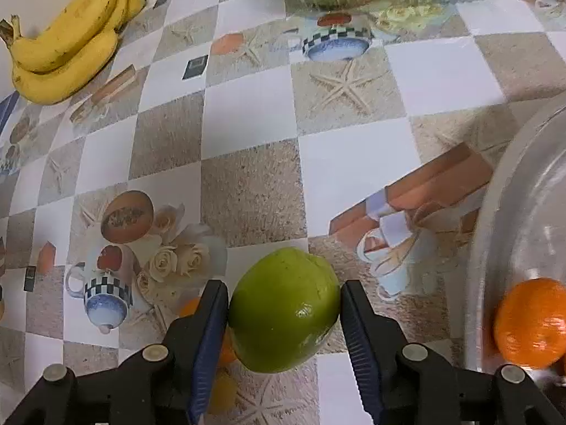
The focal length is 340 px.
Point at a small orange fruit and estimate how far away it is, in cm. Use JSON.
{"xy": [535, 322], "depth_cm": 10.1}
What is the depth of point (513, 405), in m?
0.050
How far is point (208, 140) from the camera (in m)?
0.226
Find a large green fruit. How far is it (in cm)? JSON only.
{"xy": [286, 300], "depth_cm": 10.5}
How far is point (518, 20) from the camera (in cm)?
18.2
